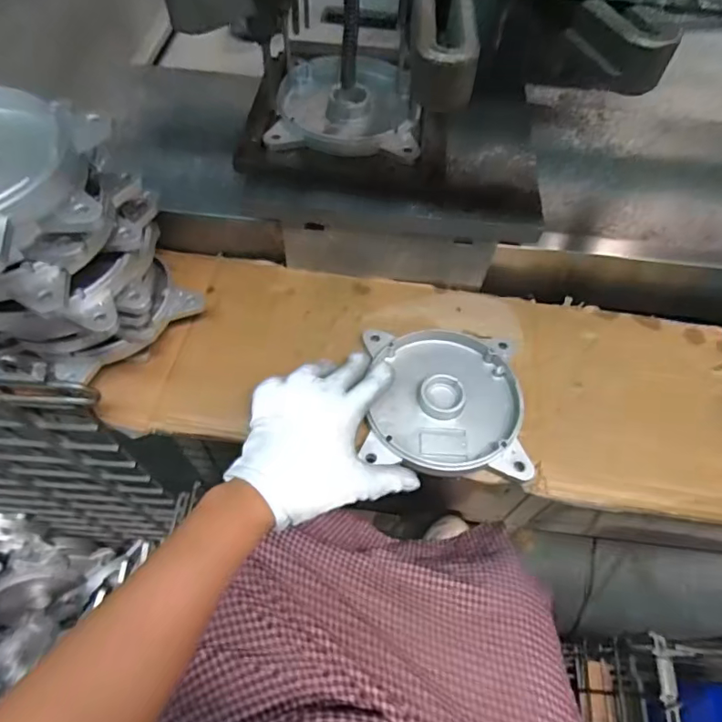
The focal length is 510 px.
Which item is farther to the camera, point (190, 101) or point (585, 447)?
point (190, 101)

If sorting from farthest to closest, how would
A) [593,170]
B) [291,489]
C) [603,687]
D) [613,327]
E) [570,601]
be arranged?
[570,601] > [603,687] > [593,170] > [613,327] > [291,489]

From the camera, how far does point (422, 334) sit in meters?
0.488

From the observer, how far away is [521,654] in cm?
51.4

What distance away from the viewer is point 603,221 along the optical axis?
0.549 m

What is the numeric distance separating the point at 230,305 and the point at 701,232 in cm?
49.4

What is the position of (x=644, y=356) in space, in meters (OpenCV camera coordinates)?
(0.277, -0.004, 0.503)

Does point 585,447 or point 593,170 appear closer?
point 585,447

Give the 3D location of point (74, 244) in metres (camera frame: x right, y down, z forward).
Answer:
(-0.185, -0.075, 0.332)

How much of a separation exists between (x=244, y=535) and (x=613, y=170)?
550mm

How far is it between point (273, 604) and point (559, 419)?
1.039ft

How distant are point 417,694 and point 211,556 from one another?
238 mm

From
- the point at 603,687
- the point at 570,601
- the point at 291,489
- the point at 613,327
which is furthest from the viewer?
the point at 570,601

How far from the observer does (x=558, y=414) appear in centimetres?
46.7

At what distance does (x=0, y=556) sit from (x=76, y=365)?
637mm

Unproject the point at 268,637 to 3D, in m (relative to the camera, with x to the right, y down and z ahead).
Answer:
(-0.084, 0.252, 0.468)

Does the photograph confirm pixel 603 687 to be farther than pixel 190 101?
Yes

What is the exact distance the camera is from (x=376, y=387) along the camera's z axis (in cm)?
43.7

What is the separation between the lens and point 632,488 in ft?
1.425

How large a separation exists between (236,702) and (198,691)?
0.113ft

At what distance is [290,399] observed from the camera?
1.424 feet

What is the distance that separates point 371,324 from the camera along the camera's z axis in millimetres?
528

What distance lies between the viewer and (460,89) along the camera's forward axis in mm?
245
